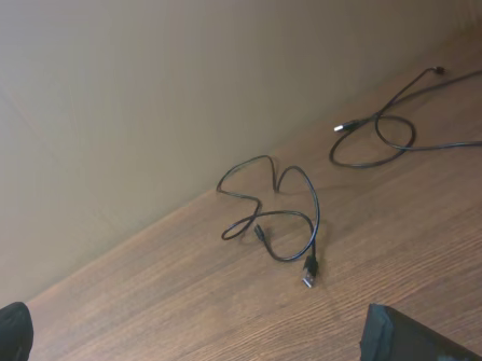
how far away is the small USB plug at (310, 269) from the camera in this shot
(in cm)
approx. 33.8 centimetres
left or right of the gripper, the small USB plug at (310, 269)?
right
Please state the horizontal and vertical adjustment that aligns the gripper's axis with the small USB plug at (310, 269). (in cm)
10.2 centimetres right; 13.7 centimetres down
